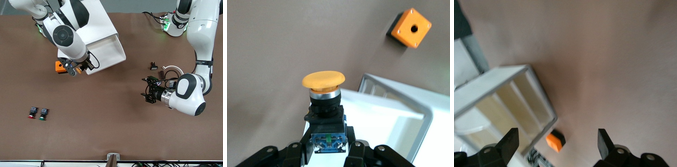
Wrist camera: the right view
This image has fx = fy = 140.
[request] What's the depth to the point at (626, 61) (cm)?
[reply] 25.7 cm
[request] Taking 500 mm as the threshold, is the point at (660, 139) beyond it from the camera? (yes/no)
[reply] no
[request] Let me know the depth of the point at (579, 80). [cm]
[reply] 37.4 cm
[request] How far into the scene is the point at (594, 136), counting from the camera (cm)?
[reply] 49.8 cm
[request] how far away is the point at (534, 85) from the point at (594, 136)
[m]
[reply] 0.296 m
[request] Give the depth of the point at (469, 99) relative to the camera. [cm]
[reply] 40.1 cm
